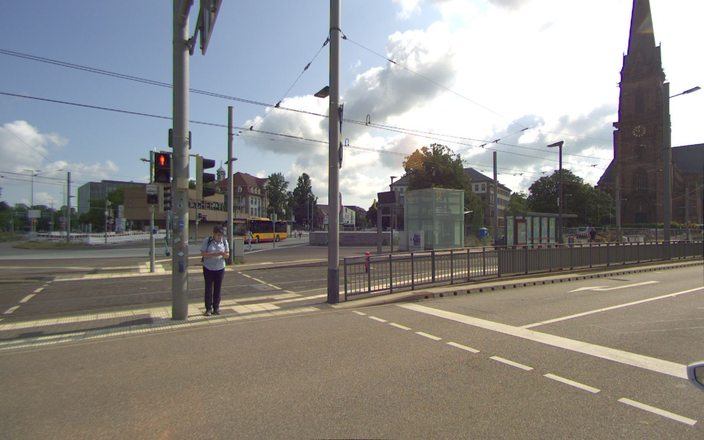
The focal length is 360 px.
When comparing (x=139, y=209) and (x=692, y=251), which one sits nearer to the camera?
(x=692, y=251)

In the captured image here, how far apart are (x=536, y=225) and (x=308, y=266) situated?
23156 mm

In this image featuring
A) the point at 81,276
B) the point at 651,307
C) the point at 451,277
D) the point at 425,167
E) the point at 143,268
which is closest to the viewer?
the point at 651,307

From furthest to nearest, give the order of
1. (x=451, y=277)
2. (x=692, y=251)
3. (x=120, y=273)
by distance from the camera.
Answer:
1. (x=692, y=251)
2. (x=120, y=273)
3. (x=451, y=277)

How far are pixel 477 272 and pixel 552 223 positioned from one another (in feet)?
84.1

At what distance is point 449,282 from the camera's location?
10.1 metres

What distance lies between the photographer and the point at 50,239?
36.5 m

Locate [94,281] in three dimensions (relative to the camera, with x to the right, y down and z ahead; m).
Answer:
(-8.31, 1.79, 11.52)

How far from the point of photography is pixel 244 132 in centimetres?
723

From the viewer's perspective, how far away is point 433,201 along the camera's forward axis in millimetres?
25787

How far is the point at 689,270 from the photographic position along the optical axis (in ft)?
48.8

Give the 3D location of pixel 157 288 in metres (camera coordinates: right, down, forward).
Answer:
(-5.64, 1.79, 10.31)

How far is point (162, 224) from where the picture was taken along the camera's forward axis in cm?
5581

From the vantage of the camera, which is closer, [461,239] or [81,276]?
[81,276]

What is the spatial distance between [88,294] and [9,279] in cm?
466

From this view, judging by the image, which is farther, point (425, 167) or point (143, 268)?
point (425, 167)

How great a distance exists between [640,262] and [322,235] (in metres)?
26.6

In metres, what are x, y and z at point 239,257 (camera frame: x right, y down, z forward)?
(-2.33, 0.67, 7.31)

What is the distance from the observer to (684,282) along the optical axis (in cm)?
1103

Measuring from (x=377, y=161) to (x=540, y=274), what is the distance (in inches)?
291

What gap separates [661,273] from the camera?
1359cm

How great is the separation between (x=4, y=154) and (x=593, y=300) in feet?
72.1

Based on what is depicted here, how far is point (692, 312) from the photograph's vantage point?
6801 mm
